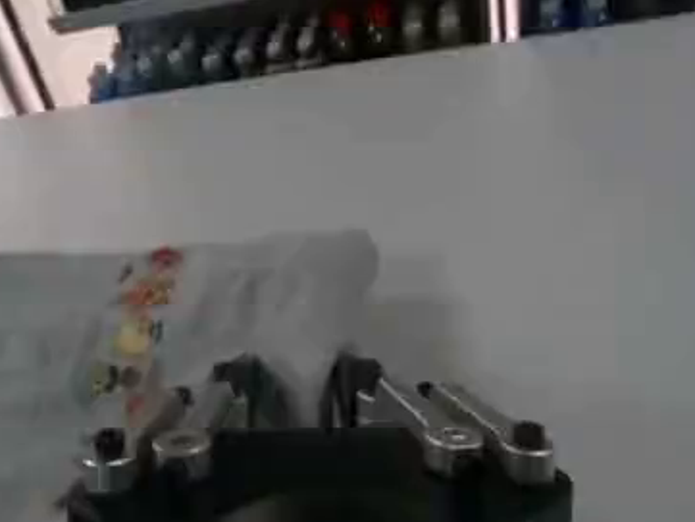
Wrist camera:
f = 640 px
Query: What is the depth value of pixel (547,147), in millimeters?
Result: 381
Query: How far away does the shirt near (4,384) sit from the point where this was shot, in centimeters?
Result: 27.2
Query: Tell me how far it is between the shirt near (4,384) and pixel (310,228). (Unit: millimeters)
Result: 172
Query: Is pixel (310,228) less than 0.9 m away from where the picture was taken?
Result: Yep
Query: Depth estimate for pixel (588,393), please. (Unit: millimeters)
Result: 240
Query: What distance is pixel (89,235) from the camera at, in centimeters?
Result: 39.0
